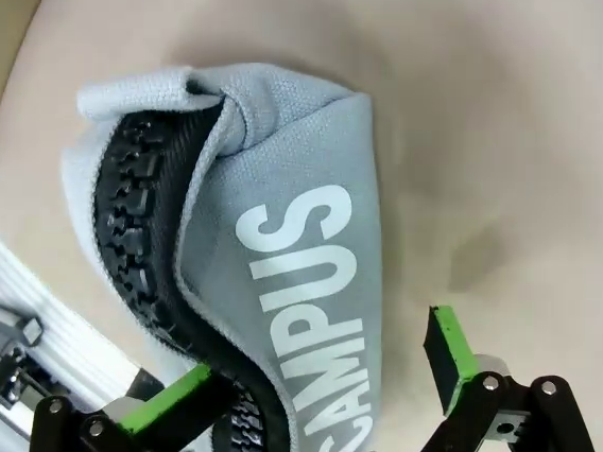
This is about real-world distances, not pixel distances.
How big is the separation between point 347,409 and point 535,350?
0.333ft

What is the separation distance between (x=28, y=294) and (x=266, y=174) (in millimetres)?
534

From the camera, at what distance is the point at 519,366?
0.17 m

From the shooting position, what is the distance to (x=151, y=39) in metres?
0.12

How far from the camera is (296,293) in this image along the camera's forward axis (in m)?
0.13

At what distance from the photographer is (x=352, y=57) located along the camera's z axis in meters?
0.12

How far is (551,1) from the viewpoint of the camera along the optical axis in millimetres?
91

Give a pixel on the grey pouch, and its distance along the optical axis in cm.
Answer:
(296,227), 11.7 cm

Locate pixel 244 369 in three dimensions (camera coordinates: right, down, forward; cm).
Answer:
(-1.4, 3.7, 9.3)

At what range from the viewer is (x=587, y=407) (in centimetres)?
18.7

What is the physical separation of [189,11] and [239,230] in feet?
0.26

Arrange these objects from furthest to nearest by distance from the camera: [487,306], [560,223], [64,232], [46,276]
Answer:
[46,276]
[64,232]
[487,306]
[560,223]

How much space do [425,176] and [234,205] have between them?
6.8 cm

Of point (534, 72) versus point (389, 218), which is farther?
point (389, 218)

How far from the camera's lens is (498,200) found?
0.430ft

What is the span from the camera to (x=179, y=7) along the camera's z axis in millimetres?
115

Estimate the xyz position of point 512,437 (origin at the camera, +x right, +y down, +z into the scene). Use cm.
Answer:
(6.0, 6.0, 8.7)

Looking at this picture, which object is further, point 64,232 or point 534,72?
point 64,232

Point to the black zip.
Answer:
(138, 248)
